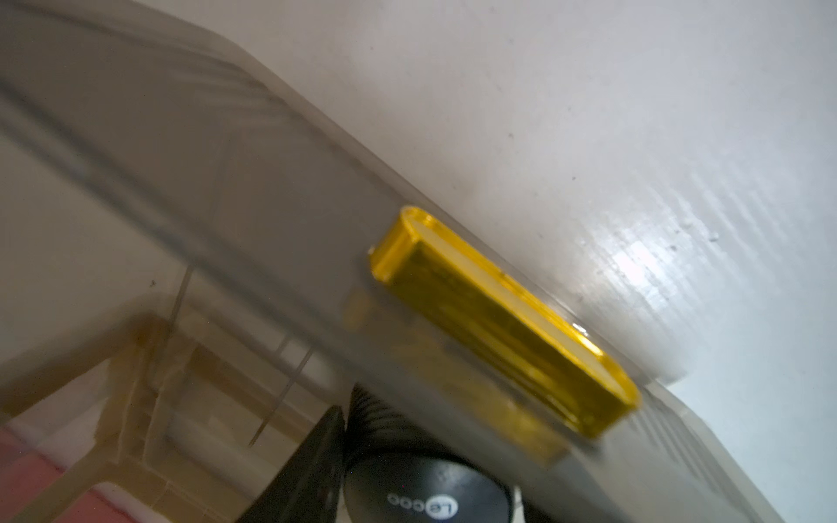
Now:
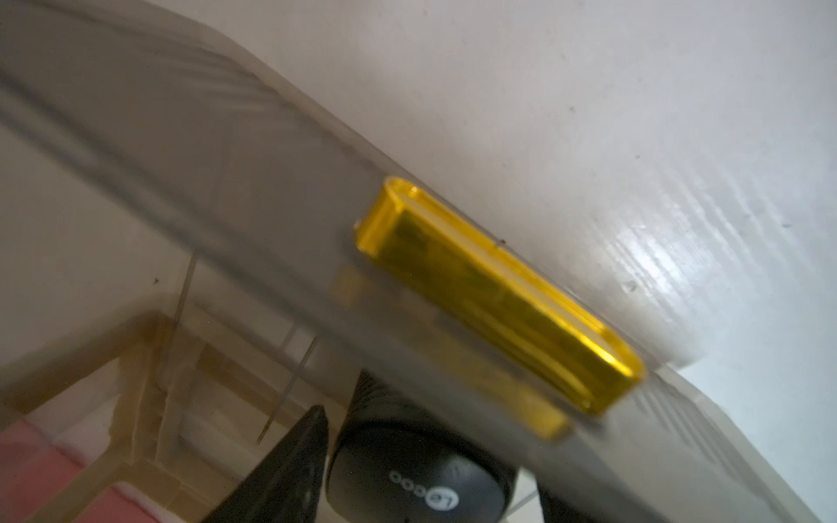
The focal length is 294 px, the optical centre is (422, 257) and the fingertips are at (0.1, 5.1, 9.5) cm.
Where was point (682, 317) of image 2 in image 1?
[670, 331]
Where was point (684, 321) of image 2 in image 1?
[672, 336]
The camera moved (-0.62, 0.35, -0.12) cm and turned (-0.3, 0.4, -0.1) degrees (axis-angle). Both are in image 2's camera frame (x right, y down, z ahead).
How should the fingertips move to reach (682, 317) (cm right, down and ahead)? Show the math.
Match in image 1: (670, 331)
Lens distortion: small
With the camera's turn undone = (670, 331) rotated by (0.3, -0.4, 0.1) degrees = (666, 329)
Parallax in x = 666 - 682 = -16 px
Pixels from centre = 666 - 422 = 244 px
Depth = (focal length · move right - pixels from centre · move ahead) / parallax = (294 · (-0.62) - 244 · (-0.12)) / (-16) = (-182.28 - (-29.28)) / (-16) = -153 / (-16) = 9.6 cm
Right of the camera ≈ 8.5 cm
Down from the camera ≈ 1.8 cm
Offset = (right, down, depth) - fingertips = (8.5, 1.8, 9.6) - (0.1, 5.1, 9.5) = (8.4, -3.3, 0.1) cm
Is that point where the fingertips would close? no
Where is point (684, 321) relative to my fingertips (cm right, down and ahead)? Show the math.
Match in image 1: (672, 336)
Lens distortion: small
With the camera's turn undone = (672, 336) rotated by (0.3, -0.4, 0.1) degrees = (668, 334)
Parallax in x = 668 - 684 = -16 px
Pixels from centre = 668 - 422 = 246 px
Depth = (focal length · move right - pixels from centre · move ahead) / parallax = (294 · (-0.62) - 246 · (-0.12)) / (-16) = (-182.28 - (-29.52)) / (-16) = -152.76 / (-16) = 9.5 cm
Right of the camera ≈ 8.5 cm
Down from the camera ≈ 1.9 cm
Offset = (right, down, depth) - fingertips = (8.5, 1.9, 9.5) - (0.1, 5.1, 9.5) = (8.4, -3.2, 0.0) cm
Is that point where the fingertips would close? no
